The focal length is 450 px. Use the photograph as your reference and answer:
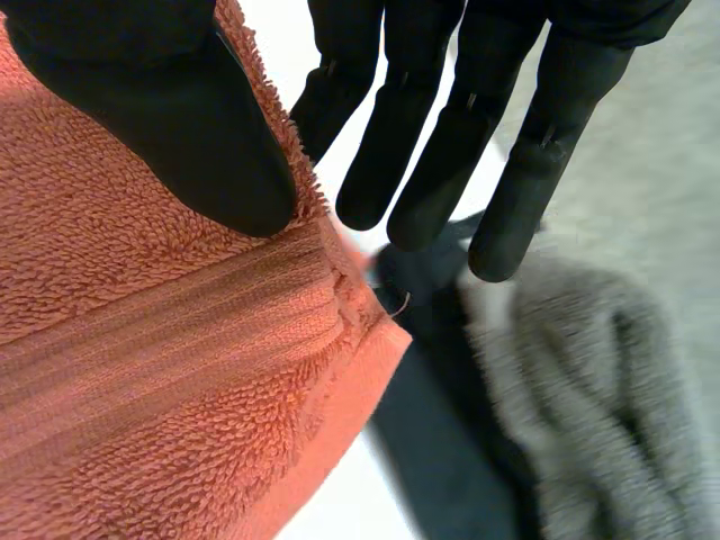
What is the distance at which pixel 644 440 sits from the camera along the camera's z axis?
173mm

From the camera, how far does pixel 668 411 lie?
167 mm

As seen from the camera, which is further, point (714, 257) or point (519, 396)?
point (714, 257)

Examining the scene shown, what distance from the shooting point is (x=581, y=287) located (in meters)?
0.177

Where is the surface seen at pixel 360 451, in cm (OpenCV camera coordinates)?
(0.2, 9.3, 22.1)

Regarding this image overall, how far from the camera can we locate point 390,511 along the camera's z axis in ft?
0.740

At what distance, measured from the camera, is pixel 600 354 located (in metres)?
0.171

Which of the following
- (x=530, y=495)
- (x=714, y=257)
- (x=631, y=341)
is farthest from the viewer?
(x=714, y=257)

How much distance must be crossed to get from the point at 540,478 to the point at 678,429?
0.073 meters

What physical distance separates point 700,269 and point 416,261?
511mm

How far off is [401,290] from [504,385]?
3.32 inches

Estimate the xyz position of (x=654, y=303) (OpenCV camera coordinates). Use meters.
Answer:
(0.111, 0.014, 0.164)

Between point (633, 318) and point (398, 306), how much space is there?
123 millimetres

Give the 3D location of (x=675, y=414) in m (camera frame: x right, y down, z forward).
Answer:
(0.121, 0.056, 0.166)

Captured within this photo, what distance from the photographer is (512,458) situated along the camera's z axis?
22.3 centimetres

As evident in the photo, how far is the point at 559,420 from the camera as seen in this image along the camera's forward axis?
192mm

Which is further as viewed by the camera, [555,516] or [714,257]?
[714,257]

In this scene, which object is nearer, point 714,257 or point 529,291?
point 529,291

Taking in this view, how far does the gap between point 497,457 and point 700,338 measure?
518 mm

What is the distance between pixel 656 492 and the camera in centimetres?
17.0

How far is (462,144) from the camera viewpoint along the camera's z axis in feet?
0.418

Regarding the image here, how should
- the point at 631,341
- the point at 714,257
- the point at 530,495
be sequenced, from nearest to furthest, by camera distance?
the point at 631,341 < the point at 530,495 < the point at 714,257

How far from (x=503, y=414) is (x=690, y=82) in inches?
26.46
